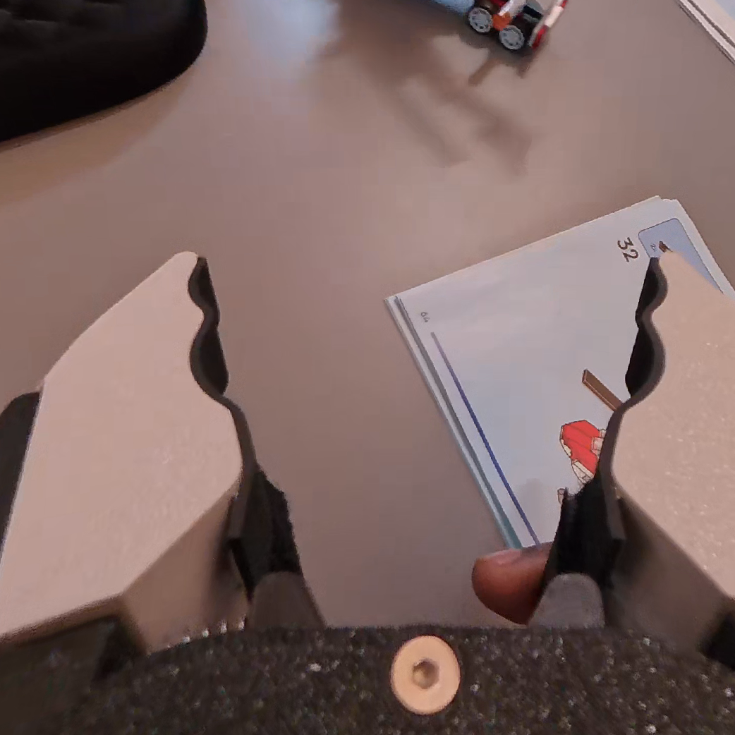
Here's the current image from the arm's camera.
the surface at (364, 609) distance from viewpoint (mm) ... 163
dist the surface at (164, 35) to the surface at (364, 609) (mm) ... 197
distance from camera to the open instruction booklet at (522, 353) (mm) ... 188
real distance the surface at (128, 520) to the open instruction booklet at (522, 353) (mm) ... 141
